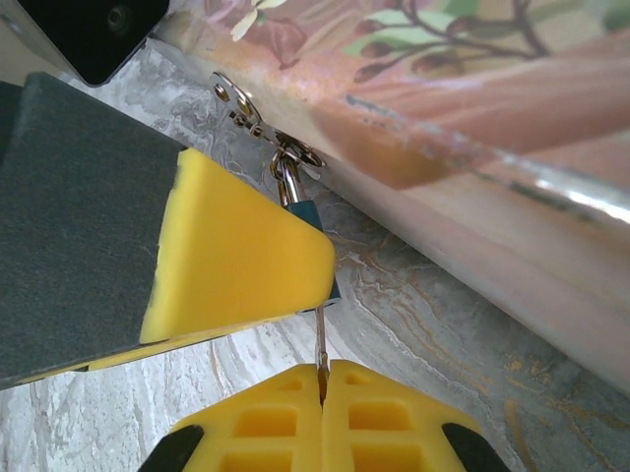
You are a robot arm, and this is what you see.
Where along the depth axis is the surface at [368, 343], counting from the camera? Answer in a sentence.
The surface at [368, 343] sits about 0.149 m away.
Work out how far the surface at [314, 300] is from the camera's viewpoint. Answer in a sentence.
It's about 0.083 m away.
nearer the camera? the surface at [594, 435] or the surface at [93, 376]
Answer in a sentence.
The closer one is the surface at [594, 435].
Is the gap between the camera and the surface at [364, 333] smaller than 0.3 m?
yep
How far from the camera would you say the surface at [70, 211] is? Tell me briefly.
0.061 m, roughly.
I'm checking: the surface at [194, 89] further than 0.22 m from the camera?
yep
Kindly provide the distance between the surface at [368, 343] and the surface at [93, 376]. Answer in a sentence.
It's about 0.186 m.
